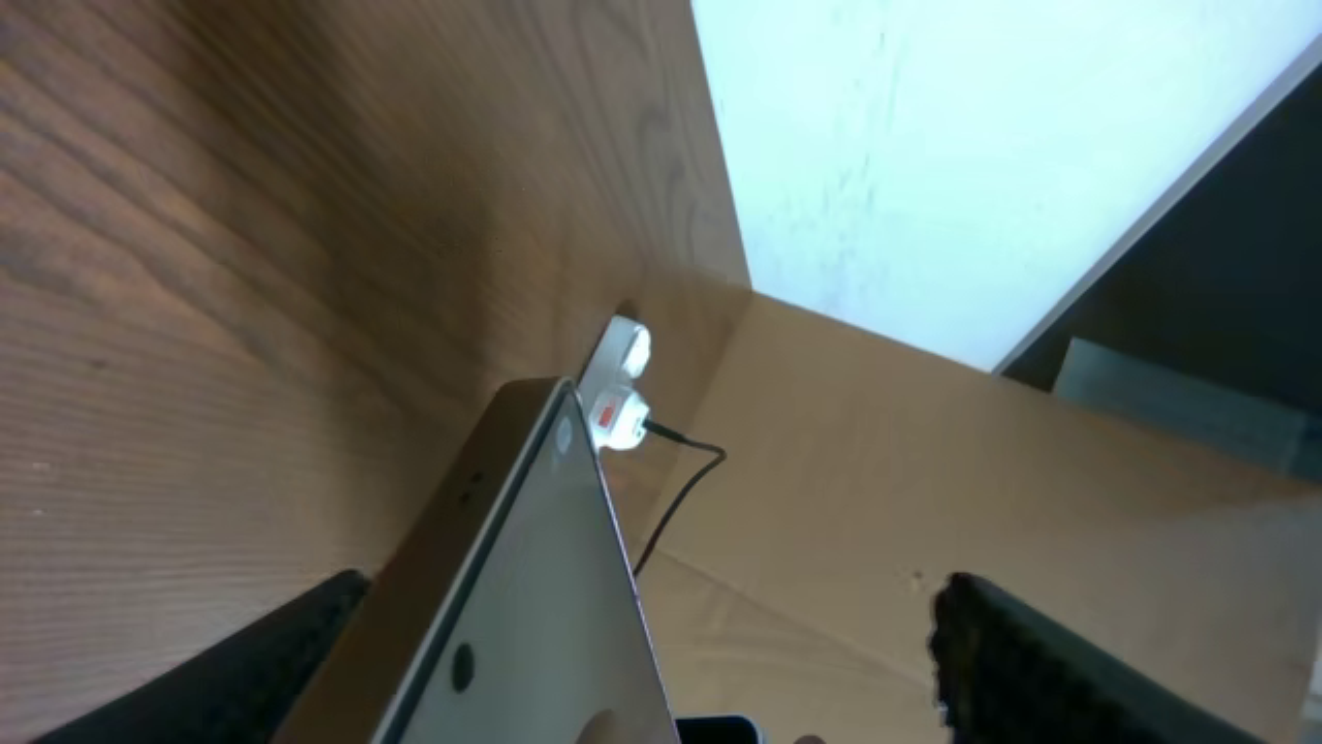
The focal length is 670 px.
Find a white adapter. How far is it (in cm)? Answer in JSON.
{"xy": [616, 410], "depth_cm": 54.5}
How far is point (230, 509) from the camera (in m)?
0.287
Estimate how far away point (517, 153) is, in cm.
37.6
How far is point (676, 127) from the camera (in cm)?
56.2
